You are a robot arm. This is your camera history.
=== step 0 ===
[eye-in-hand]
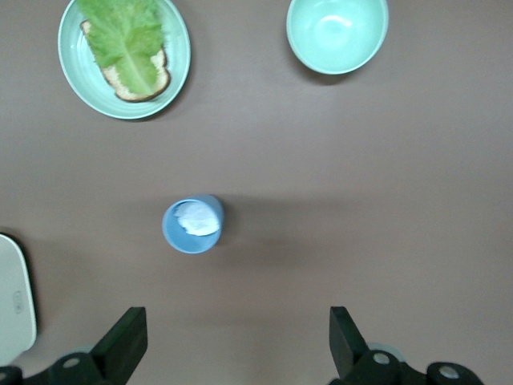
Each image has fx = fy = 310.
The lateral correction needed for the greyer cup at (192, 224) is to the left.
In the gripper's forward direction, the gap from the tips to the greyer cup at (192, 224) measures thirty-two centimetres.
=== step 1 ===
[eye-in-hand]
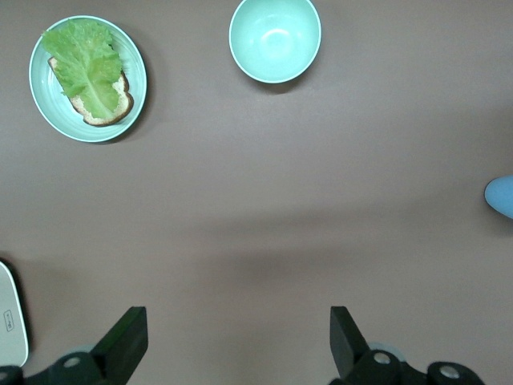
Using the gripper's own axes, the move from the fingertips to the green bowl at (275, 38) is four centimetres to the right, twenty-eight centimetres up and thirty-five centimetres forward.
